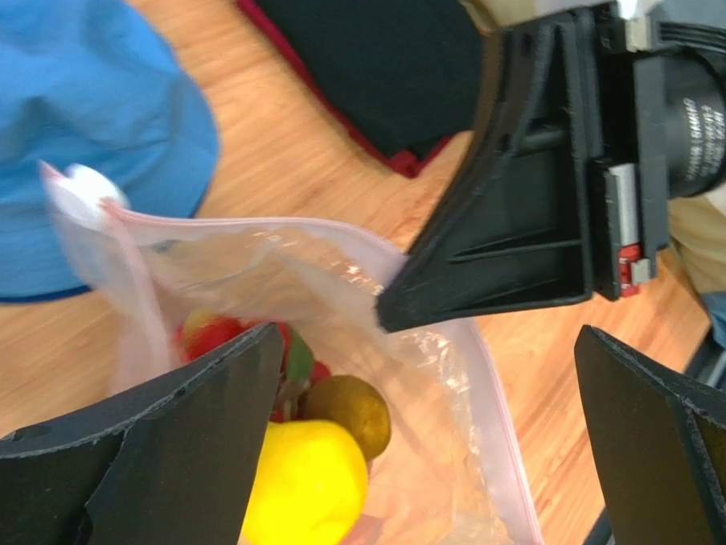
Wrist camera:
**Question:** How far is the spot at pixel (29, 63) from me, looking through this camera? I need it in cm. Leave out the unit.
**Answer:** 32.3

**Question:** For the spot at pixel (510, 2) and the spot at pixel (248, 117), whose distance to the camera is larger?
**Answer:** spot at pixel (510, 2)

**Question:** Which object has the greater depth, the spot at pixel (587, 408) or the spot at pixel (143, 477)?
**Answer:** spot at pixel (587, 408)

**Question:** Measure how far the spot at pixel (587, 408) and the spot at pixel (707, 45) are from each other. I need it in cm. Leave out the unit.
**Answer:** 14.0

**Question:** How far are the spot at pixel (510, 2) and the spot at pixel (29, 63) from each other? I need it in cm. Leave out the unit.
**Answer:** 51.4

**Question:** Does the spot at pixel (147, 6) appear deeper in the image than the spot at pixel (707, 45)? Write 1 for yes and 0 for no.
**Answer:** 1

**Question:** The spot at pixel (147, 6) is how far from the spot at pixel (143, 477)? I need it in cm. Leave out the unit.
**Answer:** 54.6

